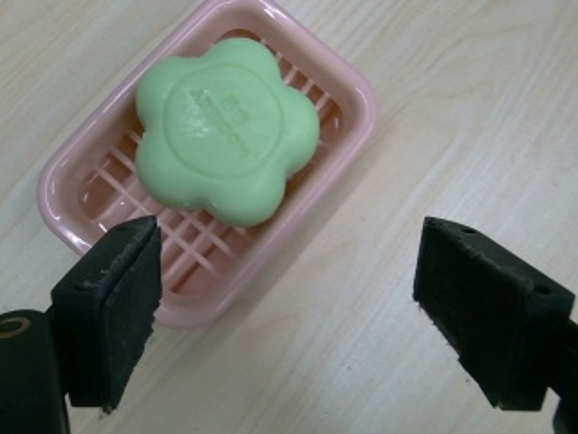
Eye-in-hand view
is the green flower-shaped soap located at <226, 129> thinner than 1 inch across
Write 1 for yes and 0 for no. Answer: 0
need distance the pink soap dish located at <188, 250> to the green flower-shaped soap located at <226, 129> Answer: 2.2 inches
